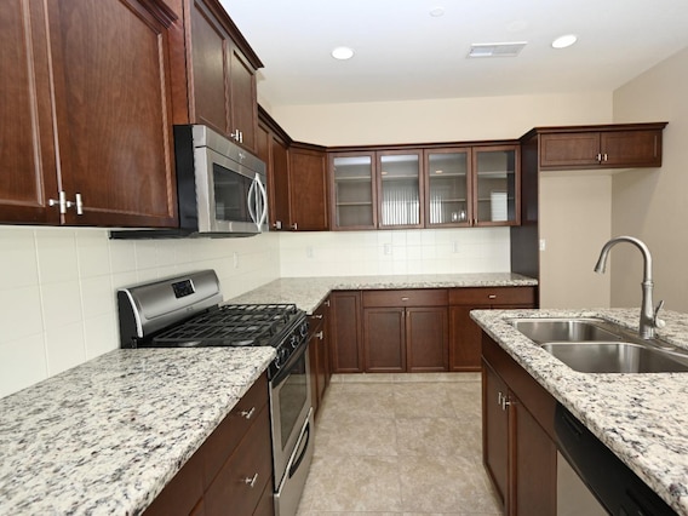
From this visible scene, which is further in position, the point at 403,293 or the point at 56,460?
the point at 403,293

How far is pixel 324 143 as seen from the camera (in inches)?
143

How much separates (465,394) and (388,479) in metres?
1.21

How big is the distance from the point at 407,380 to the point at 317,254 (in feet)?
5.09

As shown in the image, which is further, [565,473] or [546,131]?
[546,131]

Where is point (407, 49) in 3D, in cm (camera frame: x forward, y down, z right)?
(249, -151, 46)

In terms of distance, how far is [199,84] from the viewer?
141 cm

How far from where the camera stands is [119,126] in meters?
1.12

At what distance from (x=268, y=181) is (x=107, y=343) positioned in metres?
1.48

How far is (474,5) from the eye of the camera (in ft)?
6.58

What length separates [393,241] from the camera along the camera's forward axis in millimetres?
3650

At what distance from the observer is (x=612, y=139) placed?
282 centimetres

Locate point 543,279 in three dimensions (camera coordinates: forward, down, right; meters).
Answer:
(3.47, 0.22, 2.05)

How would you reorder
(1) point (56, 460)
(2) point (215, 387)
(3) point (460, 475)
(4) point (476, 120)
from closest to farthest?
(1) point (56, 460)
(2) point (215, 387)
(3) point (460, 475)
(4) point (476, 120)

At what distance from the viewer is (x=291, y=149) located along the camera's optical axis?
3.15 metres

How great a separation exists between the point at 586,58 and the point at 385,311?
2.62 m

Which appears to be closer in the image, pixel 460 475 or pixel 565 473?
pixel 565 473

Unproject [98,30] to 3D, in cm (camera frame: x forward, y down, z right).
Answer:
(105, -66, -71)

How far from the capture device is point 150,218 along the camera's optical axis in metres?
1.24

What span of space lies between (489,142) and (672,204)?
1.51m

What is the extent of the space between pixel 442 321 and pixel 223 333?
2.15 metres

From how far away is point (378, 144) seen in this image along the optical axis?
335cm

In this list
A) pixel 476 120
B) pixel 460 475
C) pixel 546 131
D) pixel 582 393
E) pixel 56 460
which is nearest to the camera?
pixel 56 460
